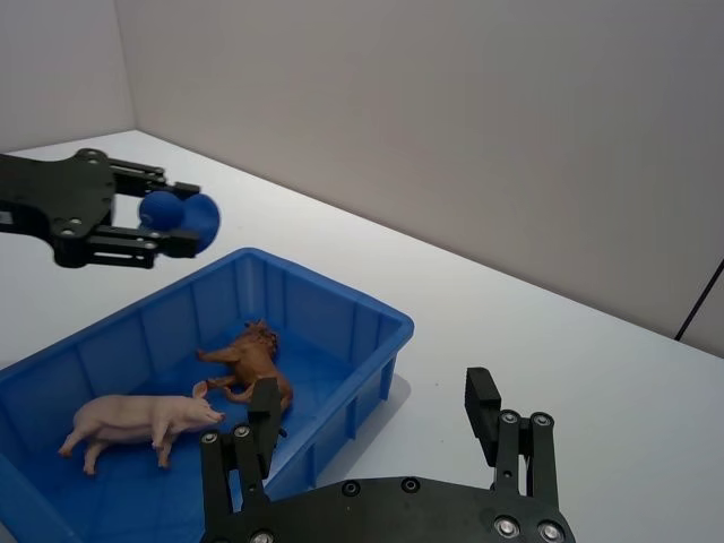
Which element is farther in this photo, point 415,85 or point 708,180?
point 415,85

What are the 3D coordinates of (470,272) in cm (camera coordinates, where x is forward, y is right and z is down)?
(54.3, 13.4, 0.0)

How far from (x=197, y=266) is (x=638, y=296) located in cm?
48.3

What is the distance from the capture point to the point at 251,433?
145 millimetres

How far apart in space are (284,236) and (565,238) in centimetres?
33.5

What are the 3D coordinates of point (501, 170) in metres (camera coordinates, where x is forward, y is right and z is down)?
(0.505, 0.161, -0.116)

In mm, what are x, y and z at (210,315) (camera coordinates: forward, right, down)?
(385, -129, 37)

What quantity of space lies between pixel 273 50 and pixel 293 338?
17.05 inches

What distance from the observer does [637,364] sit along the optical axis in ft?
1.381

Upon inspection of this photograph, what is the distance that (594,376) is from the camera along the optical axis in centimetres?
40.5

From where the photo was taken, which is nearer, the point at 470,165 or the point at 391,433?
the point at 391,433

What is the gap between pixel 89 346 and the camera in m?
0.295

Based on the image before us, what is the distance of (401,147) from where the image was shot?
567 millimetres

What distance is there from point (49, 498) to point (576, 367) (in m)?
0.420

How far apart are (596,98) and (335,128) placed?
1.067ft

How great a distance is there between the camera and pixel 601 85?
0.417m

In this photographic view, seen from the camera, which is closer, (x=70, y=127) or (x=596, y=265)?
(x=596, y=265)

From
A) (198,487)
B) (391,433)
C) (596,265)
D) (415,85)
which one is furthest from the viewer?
(415,85)

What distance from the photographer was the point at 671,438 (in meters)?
0.350

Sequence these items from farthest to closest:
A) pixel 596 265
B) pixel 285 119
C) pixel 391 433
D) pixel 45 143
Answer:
1. pixel 45 143
2. pixel 285 119
3. pixel 596 265
4. pixel 391 433

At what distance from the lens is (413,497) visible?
0.358ft

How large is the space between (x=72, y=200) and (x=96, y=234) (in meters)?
0.023

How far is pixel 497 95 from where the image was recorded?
47.4 cm
